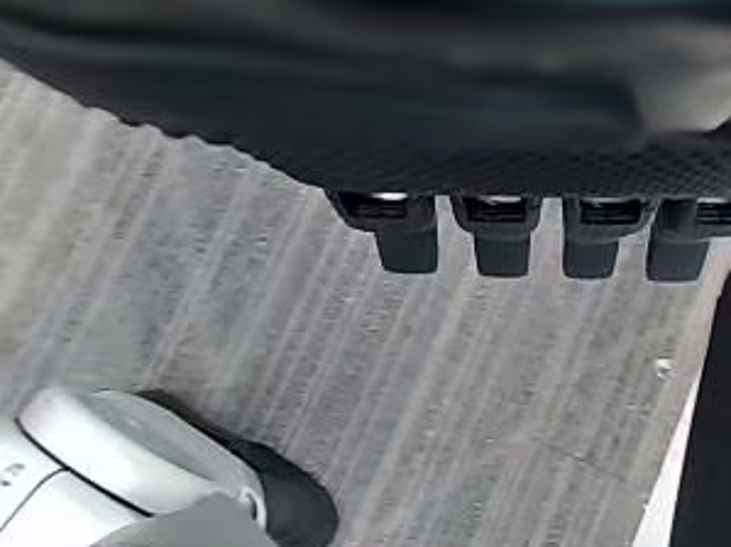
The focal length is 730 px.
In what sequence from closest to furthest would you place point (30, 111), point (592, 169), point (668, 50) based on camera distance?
1. point (668, 50)
2. point (592, 169)
3. point (30, 111)

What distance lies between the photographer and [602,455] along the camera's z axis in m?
0.680

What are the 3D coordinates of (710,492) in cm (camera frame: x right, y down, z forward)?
(3.0, 1.9, 6.0)

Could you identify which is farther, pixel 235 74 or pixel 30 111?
pixel 30 111

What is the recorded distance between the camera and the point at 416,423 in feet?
2.128

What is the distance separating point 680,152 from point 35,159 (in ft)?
2.017

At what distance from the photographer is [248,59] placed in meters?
0.061

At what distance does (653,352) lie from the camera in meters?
0.697

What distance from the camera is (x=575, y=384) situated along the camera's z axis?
0.679 m

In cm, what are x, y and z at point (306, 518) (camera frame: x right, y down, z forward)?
(-4.6, 19.9, 60.3)

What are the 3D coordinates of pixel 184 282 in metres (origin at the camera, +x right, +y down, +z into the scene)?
(-0.136, 0.009, 0.625)

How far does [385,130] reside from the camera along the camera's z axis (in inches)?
2.72

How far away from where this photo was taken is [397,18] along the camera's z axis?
53mm

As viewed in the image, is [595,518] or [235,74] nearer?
[235,74]

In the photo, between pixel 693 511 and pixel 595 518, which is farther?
pixel 595 518

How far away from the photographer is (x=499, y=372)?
2.184ft

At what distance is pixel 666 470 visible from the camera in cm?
69.0

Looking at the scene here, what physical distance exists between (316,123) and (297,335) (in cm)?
57.2

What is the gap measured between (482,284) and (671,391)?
0.233m

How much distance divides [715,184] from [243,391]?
1.901 ft

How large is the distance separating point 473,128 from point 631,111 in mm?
14

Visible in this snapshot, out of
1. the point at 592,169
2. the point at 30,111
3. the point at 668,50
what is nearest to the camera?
the point at 668,50

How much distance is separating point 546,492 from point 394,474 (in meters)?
0.149
